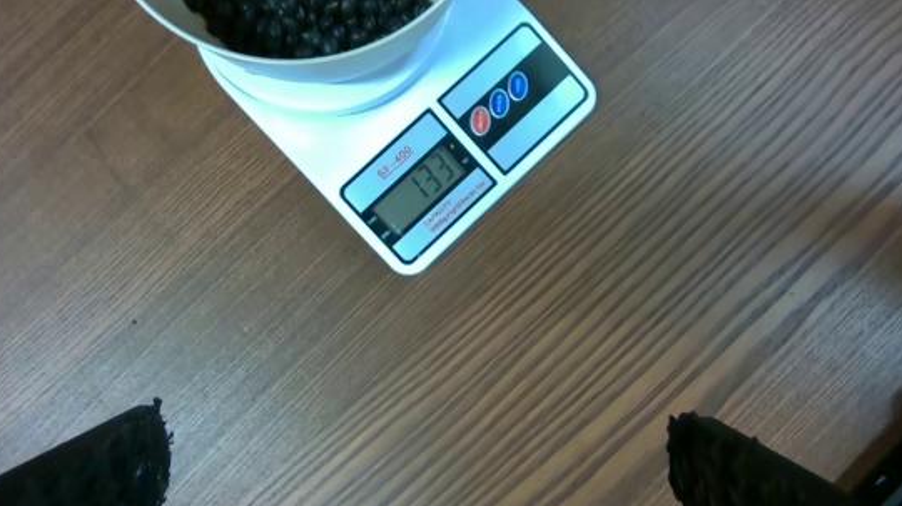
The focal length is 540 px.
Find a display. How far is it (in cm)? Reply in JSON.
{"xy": [436, 172], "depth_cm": 29.5}
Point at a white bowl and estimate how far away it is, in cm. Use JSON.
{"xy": [361, 60], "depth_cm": 22.7}
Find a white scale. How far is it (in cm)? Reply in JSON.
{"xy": [415, 142], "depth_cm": 29.2}
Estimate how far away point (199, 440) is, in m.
0.300
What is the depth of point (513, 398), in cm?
30.6
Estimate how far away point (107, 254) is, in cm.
30.6
